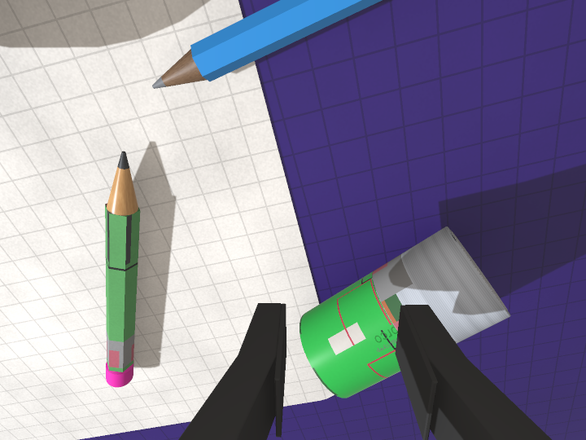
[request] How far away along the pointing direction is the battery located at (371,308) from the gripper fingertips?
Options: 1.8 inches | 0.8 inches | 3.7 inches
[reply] 0.8 inches
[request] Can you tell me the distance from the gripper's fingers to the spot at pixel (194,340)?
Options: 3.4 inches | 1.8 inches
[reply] 3.4 inches
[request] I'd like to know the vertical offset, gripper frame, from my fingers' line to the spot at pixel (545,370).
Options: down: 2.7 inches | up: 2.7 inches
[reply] down: 2.7 inches
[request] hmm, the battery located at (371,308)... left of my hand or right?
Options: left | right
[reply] right
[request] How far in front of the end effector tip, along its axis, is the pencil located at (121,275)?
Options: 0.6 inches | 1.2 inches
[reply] 1.2 inches
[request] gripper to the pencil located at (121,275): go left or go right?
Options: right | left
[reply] left
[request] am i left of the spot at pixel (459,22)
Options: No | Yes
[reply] Yes
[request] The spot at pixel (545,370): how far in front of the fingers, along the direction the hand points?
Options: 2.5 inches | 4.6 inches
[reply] 2.5 inches
